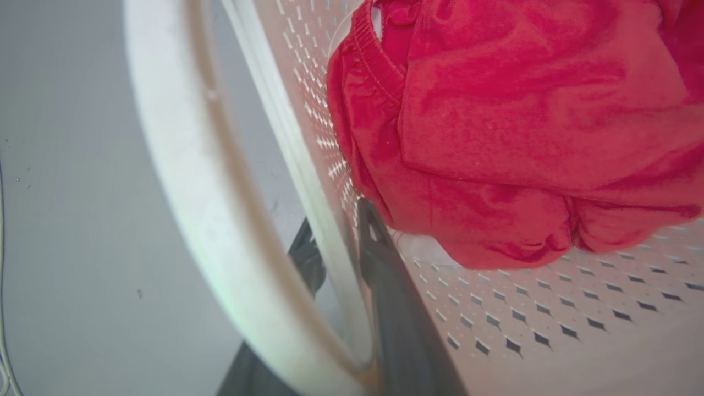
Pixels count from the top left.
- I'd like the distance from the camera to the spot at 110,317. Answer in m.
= 0.248
